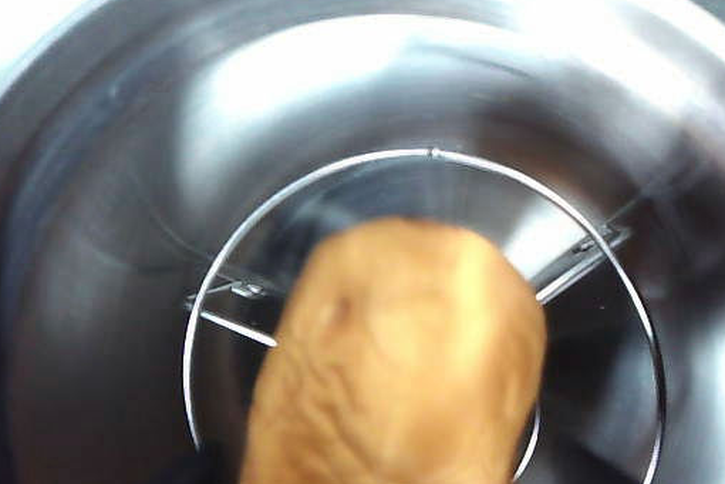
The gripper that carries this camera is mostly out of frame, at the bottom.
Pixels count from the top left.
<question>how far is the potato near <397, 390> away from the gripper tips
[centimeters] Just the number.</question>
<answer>3.3</answer>
